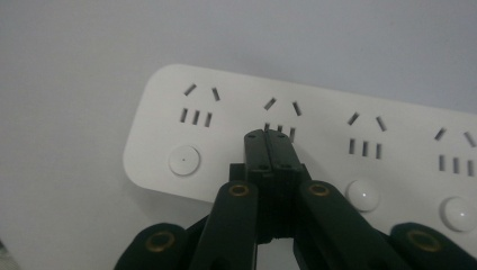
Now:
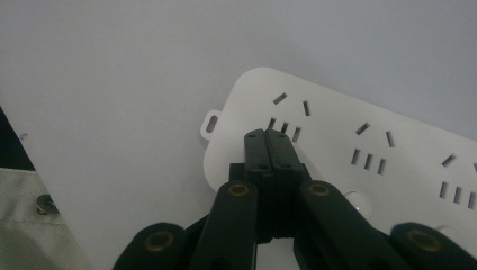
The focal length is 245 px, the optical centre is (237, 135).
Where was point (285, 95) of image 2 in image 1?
[194, 85]
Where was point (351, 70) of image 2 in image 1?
[270, 57]
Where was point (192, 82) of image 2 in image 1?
[123, 93]
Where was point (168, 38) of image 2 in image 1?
[96, 57]
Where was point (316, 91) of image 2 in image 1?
[223, 77]
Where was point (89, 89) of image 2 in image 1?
[24, 115]
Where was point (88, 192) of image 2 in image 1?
[29, 214]
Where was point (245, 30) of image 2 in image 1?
[168, 38]
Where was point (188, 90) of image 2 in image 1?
[119, 100]
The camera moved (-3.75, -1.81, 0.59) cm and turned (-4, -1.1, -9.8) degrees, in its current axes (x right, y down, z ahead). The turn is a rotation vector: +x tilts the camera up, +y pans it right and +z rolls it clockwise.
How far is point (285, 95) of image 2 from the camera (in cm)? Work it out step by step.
Same point in image 1: (194, 85)
Lens distortion: small
Corrected for the turn = (194, 85) rotated by (4, 1.1, 9.8) degrees = (209, 61)
Disparity in x = 209 - 285 = -76 px
Pixels from centre = 209 - 237 = -28 px
Depth = (focal length * move right - pixels from centre * move ahead) / disparity = (245 * (-3.75) - (-28) * 0.59) / (-76) = (-918.75 - (-16.52)) / (-76) = -902.23 / (-76) = 11.9 cm
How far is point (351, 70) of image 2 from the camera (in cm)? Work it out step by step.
Same point in image 1: (270, 57)
Lens distortion: small
Corrected for the turn = (270, 57) rotated by (4, 1.1, 9.8) degrees = (290, 45)
Disparity in x = 290 - 351 = -61 px
Pixels from centre = 290 - 237 = 53 px
Depth = (focal length * move right - pixels from centre * move ahead) / disparity = (245 * (-3.75) - 53 * 0.59) / (-61) = (-918.75 - 31.27) / (-61) = -950.02 / (-61) = 15.6 cm
